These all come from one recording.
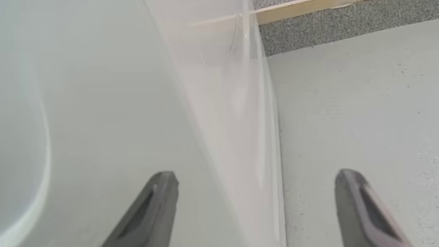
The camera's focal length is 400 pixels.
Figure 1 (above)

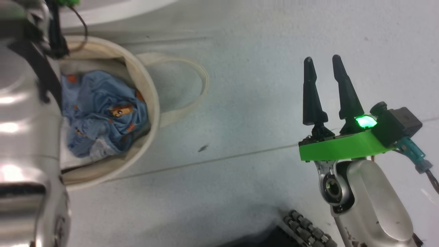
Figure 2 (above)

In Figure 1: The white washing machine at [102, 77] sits 8 inches from the camera.
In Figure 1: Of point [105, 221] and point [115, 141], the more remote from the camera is point [105, 221].
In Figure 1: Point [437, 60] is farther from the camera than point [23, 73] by 21 inches.
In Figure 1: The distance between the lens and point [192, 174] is 10 inches.
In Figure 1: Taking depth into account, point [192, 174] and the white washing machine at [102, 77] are 3 inches apart.
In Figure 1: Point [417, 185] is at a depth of 22 inches.
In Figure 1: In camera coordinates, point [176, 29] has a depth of 9 inches.
